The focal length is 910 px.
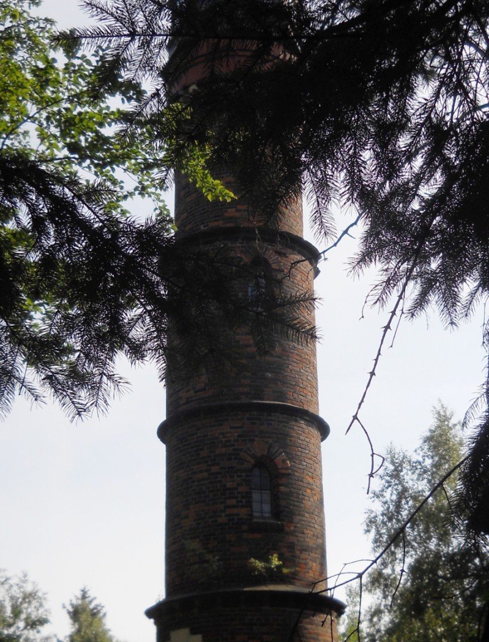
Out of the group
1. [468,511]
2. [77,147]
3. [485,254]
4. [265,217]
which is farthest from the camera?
[77,147]

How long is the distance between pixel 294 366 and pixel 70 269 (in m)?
8.84

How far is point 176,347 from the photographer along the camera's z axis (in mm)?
4215

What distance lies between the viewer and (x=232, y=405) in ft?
39.7

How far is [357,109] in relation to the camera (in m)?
3.66

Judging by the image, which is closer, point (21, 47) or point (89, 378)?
point (89, 378)

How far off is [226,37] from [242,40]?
72mm

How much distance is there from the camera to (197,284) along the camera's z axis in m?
4.15

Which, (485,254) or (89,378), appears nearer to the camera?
(485,254)

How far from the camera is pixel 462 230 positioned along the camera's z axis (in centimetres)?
343

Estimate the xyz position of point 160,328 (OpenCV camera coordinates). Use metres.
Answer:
(-0.38, 0.04, 4.09)

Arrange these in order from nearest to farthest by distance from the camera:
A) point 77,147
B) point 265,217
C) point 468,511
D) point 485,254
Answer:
point 468,511 → point 485,254 → point 265,217 → point 77,147

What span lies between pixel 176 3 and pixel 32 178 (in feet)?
3.23

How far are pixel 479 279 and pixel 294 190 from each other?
0.93 m

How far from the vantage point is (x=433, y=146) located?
3625mm

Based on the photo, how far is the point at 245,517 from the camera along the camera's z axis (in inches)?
458

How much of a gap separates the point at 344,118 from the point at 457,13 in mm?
599

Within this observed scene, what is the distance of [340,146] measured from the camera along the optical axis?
3.80 m

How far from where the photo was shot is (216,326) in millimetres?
4217

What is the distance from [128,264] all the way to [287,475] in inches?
332

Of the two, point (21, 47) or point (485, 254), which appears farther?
point (21, 47)

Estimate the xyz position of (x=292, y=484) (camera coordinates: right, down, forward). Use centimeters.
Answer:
(64, 218, 1204)

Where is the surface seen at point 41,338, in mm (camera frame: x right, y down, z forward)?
(-929, 81, 4201)
